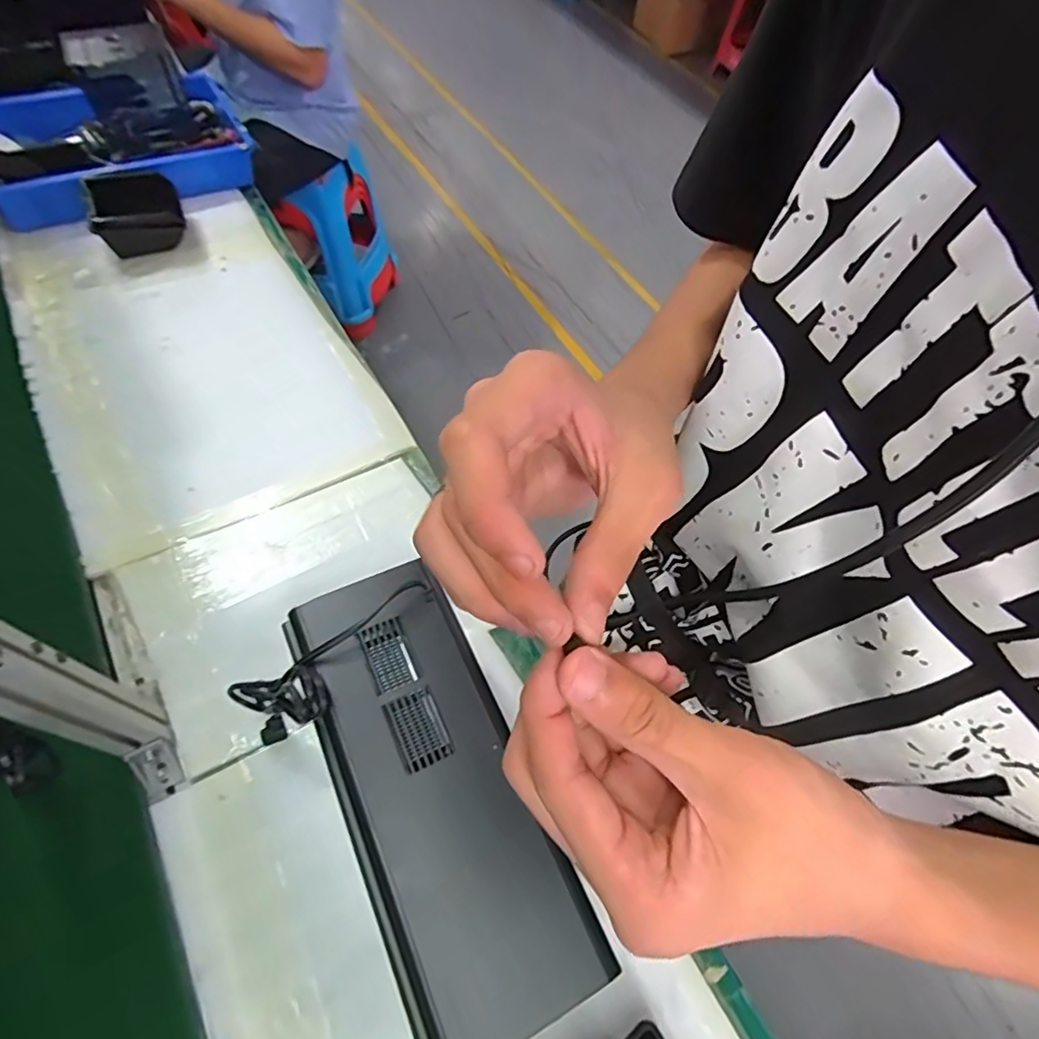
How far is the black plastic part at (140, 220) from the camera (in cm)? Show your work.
Edge pixels: (88, 221), (186, 221)
Physical size ≈ 16.6 cm
Apparent size = 186 - 88 = 98 px
Focal length ≈ 590 px
Depth = focal length * physical size / apparent size = 590 * 16.6 / 98 = 99.9 cm
